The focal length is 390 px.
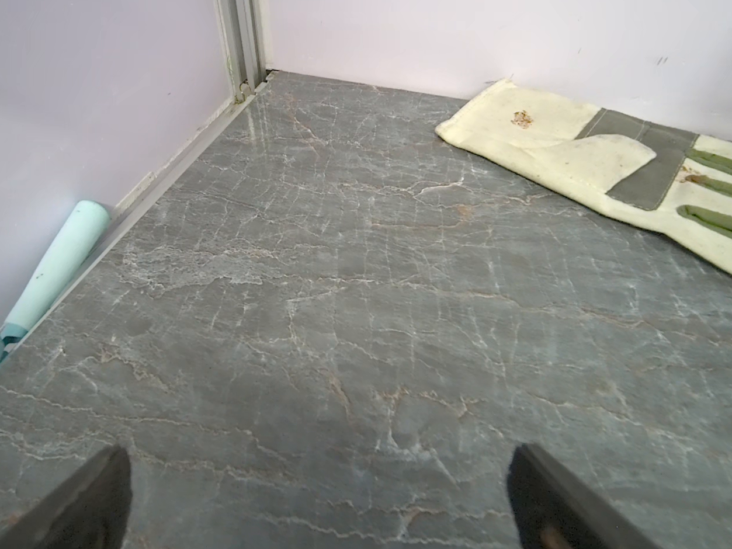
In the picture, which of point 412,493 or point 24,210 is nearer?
point 412,493

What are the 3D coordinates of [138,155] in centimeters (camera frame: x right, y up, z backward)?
(-20.4, 10.0, -32.0)

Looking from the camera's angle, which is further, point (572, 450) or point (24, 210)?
point (24, 210)

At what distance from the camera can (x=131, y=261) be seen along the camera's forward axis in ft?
0.82

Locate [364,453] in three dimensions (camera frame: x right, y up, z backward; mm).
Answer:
(-2, -76, -188)

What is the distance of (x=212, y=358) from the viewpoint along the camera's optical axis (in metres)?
0.21

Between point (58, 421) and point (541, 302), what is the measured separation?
0.27 meters

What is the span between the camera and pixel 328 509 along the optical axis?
173 mm

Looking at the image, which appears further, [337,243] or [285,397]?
[337,243]

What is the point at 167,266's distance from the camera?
0.25m

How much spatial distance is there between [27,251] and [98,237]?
47 millimetres

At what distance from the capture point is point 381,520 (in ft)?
0.57

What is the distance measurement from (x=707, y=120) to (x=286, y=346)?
429 mm

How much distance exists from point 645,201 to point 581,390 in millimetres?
155

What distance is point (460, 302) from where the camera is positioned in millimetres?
245

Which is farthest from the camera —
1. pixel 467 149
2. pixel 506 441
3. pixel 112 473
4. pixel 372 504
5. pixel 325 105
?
pixel 325 105

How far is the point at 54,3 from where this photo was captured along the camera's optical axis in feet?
0.75

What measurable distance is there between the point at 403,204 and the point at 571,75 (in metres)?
0.23

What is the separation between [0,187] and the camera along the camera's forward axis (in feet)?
0.74

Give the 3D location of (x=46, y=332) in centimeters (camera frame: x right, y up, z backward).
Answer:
(-19.1, -3.3, -21.2)

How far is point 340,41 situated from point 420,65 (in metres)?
0.09

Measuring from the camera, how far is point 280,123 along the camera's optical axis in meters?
0.36

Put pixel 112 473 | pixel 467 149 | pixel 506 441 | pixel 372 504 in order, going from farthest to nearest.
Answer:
pixel 467 149
pixel 506 441
pixel 372 504
pixel 112 473
